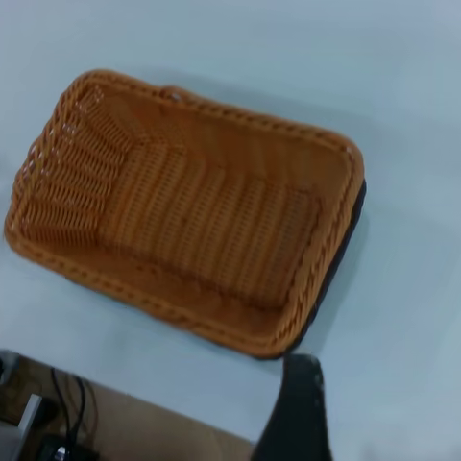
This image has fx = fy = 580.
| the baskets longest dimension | 0.311 m |
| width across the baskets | 0.194 m |
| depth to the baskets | 0.607 m |
